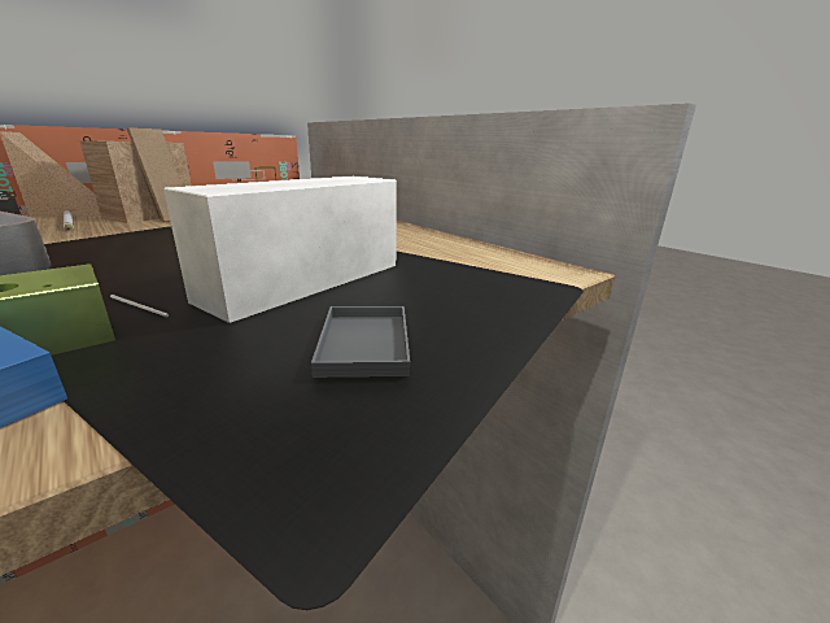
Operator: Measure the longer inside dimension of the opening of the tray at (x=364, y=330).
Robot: About 7.9 cm
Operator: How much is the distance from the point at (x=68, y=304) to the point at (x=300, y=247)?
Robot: About 14.9 cm
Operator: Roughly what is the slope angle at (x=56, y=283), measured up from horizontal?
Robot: About 1 degree
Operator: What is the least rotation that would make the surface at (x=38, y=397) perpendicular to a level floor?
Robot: About 0 degrees
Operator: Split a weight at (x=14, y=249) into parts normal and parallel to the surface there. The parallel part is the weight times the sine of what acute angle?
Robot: About 90 degrees
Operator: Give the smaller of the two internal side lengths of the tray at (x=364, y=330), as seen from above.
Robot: About 5.2 cm
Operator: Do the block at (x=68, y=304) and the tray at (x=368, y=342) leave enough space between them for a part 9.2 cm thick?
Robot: Yes
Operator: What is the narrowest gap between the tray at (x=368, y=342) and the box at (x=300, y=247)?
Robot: About 4.8 cm
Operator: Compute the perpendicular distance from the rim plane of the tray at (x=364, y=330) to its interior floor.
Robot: About 0.8 cm
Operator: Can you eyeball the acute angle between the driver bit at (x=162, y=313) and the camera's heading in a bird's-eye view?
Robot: About 62 degrees
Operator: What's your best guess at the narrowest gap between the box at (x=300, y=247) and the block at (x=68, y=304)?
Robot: About 5.2 cm
